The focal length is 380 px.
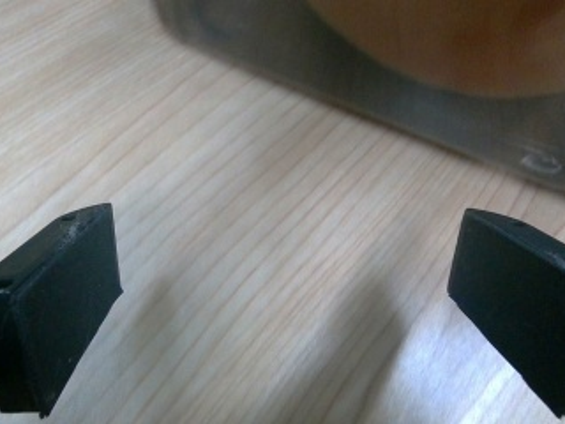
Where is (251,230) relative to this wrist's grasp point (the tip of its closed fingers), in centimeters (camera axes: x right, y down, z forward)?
(-1.0, -0.1, 0.9)

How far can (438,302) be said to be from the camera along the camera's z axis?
120 mm

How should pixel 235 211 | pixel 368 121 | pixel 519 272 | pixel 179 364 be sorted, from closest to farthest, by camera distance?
1. pixel 519 272
2. pixel 179 364
3. pixel 235 211
4. pixel 368 121

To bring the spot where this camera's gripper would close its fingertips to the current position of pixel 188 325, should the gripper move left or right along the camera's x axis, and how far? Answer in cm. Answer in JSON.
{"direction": "left", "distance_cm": 2.7}

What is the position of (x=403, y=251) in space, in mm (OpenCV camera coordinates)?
(38, 13, 126)

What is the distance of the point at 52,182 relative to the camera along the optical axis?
4.72 inches

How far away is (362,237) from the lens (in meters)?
0.126

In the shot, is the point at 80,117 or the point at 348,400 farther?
the point at 80,117

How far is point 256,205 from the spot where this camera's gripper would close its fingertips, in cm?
1.8

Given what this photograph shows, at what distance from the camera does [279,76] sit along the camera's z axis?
0.150m

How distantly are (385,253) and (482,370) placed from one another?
0.041 meters

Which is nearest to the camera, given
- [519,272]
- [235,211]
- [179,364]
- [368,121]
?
[519,272]

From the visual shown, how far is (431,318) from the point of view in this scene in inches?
4.63

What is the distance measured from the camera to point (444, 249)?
0.419 feet

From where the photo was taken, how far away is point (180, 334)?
0.106 m

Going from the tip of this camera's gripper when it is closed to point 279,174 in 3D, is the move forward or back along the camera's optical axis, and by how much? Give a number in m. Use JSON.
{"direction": "forward", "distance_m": 0.019}

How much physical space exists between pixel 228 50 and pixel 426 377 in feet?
0.440

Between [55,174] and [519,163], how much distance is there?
164 mm

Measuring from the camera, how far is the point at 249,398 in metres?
0.102

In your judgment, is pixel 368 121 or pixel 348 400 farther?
pixel 368 121

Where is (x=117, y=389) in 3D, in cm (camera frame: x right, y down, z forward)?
(-4.4, 4.8, 9.8)

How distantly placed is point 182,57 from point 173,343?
108 mm

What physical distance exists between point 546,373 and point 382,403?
1.76 inches

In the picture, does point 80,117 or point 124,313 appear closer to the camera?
point 124,313

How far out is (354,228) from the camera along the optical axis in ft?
0.416

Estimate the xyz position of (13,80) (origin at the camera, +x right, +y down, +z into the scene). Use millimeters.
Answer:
(-102, -50, 134)

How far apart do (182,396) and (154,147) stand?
3.15 inches
